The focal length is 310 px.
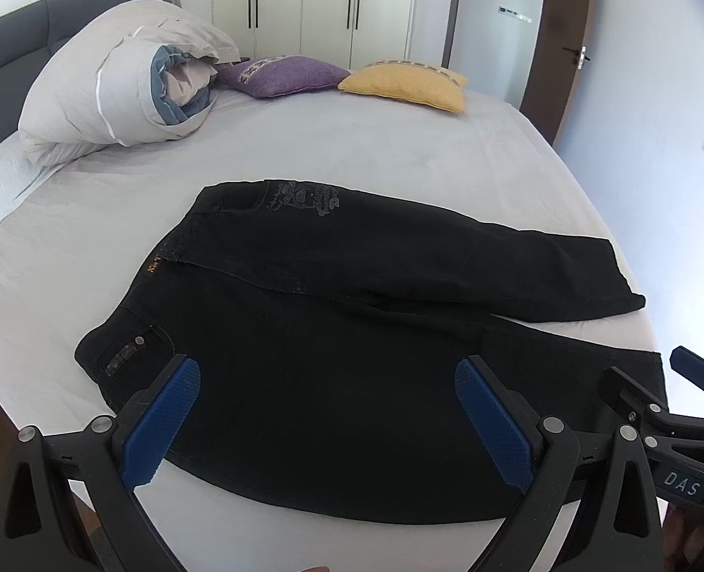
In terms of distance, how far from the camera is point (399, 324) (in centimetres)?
33.0

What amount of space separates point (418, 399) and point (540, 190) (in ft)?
1.937

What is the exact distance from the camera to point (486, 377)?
3.84 inches

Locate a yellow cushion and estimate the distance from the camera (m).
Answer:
(406, 85), 0.821 m

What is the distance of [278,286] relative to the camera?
0.345m

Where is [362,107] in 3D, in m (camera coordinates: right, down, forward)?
(0.040, -0.508, 0.782)

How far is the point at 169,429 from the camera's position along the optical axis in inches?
3.04

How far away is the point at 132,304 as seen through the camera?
29.7cm

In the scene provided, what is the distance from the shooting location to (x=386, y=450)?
0.238 meters

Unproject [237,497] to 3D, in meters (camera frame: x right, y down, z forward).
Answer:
(-0.090, 0.177, 0.199)

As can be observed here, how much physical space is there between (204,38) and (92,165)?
515 millimetres

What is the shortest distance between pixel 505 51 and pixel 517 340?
268.6 centimetres

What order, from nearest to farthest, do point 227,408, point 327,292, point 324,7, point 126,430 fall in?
1. point 126,430
2. point 227,408
3. point 327,292
4. point 324,7

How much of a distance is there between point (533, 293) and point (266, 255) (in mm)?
356

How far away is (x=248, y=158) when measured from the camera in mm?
555

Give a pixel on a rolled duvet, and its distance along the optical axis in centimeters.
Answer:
(123, 90), 38.9 centimeters

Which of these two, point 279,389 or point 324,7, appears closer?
point 279,389

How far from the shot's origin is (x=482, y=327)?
334 mm

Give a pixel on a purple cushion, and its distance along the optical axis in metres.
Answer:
(284,76), 0.782 metres

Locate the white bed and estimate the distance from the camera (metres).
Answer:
[336, 145], 0.610 metres

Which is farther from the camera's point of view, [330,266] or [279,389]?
[330,266]
